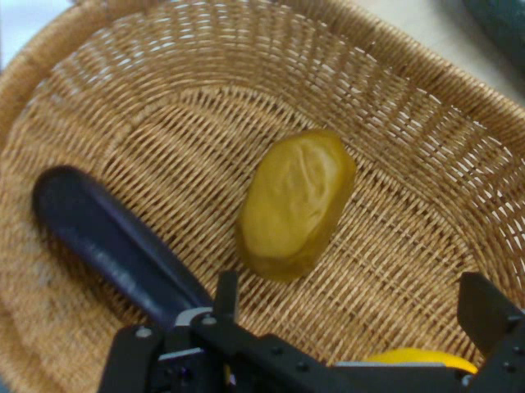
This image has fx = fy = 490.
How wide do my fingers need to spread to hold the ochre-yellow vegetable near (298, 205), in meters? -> 0.054
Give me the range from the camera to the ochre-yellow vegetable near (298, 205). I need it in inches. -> 10.4
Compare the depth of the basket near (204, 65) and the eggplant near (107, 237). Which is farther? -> basket
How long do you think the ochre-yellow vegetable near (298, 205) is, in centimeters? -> 9.1
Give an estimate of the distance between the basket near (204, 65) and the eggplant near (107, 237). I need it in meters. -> 0.137
